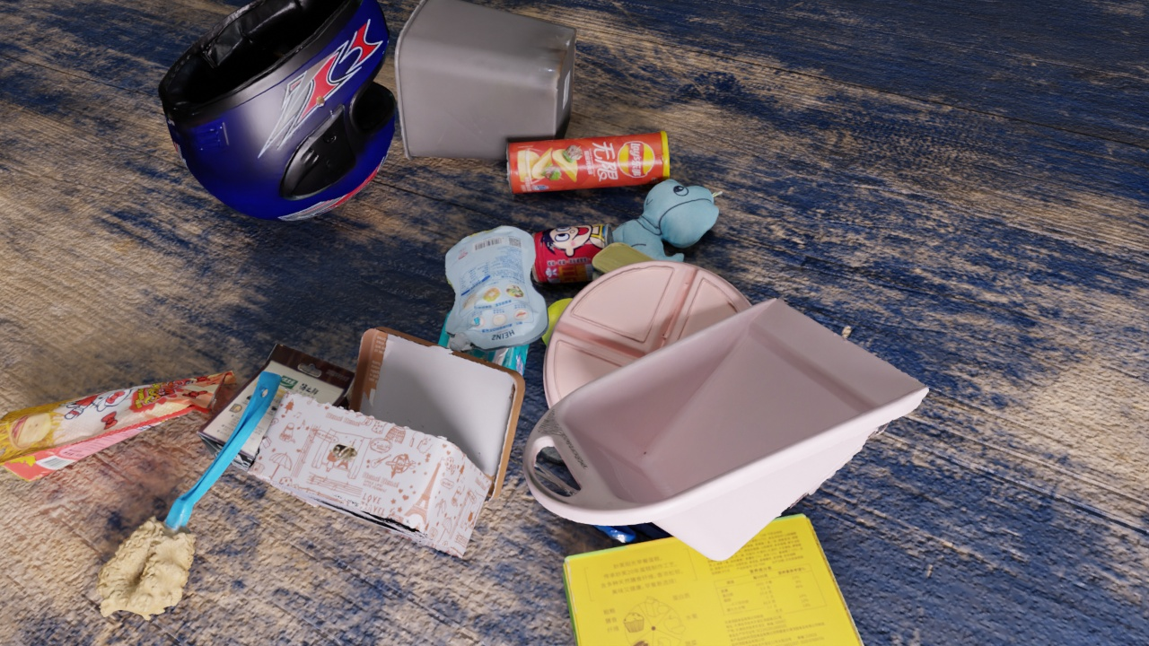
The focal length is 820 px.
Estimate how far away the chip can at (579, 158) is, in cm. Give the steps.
Opposite edges: (507, 169), (669, 156)
Real size across the view ≈ 21.9 cm
Size in pixels = sqrt((669 - 507)^2 + (169 - 156)^2) = 163 px
Distance = focal length * real size / size in pixels = 820 * 21.9 / 163 = 110.2 cm
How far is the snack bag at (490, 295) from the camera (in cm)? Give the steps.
Opposite edges: (496, 227), (495, 349)
Real size across the view ≈ 13.3 cm
Size in pixels = sqrt((496 - 495)^2 + (349 - 227)^2) = 122 px
Distance = focal length * real size / size in pixels = 820 * 13.3 / 122 = 89.4 cm
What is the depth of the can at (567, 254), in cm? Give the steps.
Opposite edges: (534, 241), (611, 241)
Real size across the view ≈ 9.2 cm
Size in pixels = 611 - 534 = 77 px
Distance = focal length * real size / size in pixels = 820 * 9.2 / 77 = 98.0 cm
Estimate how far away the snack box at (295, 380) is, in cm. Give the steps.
Opposite edges: (326, 361), (234, 464)
Real size across the view ≈ 14.2 cm
Size in pixels = sqrt((326 - 234)^2 + (464 - 361)^2) = 138 px
Distance = focal length * real size / size in pixels = 820 * 14.2 / 138 = 84.4 cm
